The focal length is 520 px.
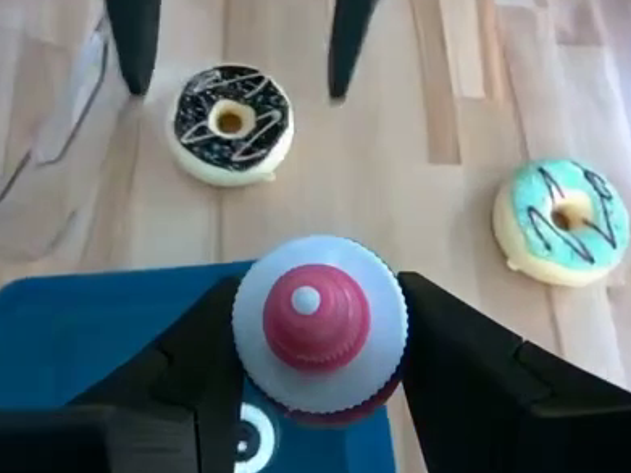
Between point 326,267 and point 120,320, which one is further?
point 120,320

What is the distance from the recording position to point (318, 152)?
0.35 m

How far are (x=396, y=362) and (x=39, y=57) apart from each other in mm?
363

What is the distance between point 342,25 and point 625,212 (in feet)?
0.96

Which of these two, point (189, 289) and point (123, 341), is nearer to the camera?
point (189, 289)

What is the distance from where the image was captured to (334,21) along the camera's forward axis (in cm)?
12.3

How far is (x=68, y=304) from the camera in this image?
255mm

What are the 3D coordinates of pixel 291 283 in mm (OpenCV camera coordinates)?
(-4, 7, 77)

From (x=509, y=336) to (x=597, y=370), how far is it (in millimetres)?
306

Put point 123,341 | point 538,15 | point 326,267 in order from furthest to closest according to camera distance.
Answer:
point 538,15, point 123,341, point 326,267

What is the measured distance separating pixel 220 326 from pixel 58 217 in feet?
0.92

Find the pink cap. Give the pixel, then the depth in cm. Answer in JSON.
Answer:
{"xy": [318, 323], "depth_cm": 7.5}

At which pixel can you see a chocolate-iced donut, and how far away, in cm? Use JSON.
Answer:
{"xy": [231, 123], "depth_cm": 32.8}

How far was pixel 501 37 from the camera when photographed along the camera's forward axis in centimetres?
39.9

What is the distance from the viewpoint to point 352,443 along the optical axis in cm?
29.5

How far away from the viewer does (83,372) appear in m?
0.29

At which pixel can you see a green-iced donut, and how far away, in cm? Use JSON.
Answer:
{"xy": [562, 218], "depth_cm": 34.5}

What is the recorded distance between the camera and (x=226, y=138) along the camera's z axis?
1.039 feet

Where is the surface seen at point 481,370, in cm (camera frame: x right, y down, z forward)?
(2.2, 1.8, 7.1)

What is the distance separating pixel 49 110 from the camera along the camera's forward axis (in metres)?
0.34
